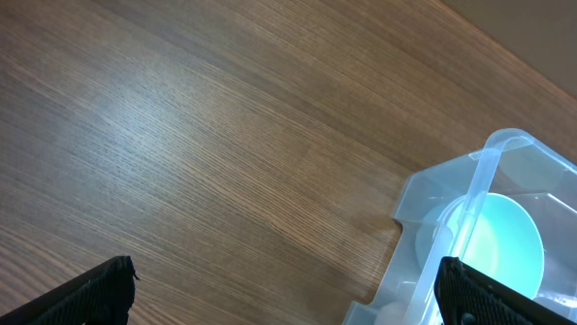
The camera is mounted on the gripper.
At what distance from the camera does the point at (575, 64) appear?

456 millimeters

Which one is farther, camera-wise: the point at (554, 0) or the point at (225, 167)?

The point at (554, 0)

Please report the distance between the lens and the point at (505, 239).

347 millimeters

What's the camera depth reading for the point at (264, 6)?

372 millimeters

